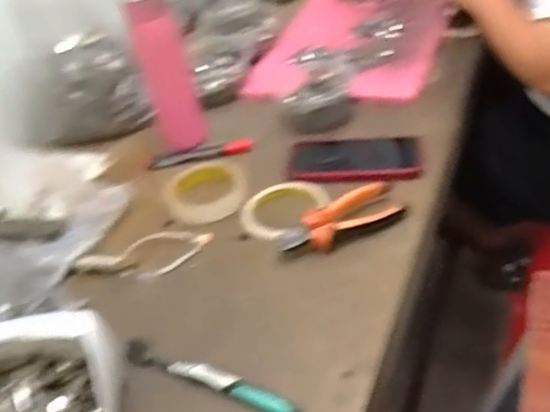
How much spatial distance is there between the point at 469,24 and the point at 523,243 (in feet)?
1.86

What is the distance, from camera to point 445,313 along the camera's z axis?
1.41 metres

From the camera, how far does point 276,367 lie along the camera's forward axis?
0.59 metres

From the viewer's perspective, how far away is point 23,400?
546 mm

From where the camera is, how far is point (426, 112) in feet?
2.80

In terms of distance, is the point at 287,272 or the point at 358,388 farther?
the point at 287,272

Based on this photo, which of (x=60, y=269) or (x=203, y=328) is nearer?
(x=203, y=328)

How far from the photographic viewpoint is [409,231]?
69.5 cm

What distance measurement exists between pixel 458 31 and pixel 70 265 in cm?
67.3

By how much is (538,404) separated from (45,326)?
1.396 feet

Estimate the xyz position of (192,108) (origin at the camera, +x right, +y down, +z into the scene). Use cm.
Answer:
(-11.0, -13.2, 88.7)

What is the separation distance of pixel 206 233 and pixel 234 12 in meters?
0.54

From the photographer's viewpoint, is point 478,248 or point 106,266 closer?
point 106,266

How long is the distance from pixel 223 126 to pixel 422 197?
12.46 inches

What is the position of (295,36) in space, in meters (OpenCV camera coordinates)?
(0.035, -0.279, 1.086)

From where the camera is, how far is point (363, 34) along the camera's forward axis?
1057 millimetres

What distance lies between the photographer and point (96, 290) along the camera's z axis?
2.266ft

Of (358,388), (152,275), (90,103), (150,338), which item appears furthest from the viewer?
(90,103)

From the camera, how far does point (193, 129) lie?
891mm

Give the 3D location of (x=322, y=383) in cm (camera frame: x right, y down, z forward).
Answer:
(4.1, 15.3, 56.7)

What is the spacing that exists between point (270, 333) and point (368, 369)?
0.10 m

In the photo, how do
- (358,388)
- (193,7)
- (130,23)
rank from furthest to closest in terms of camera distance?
1. (193,7)
2. (130,23)
3. (358,388)

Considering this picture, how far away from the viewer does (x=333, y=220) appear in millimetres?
703
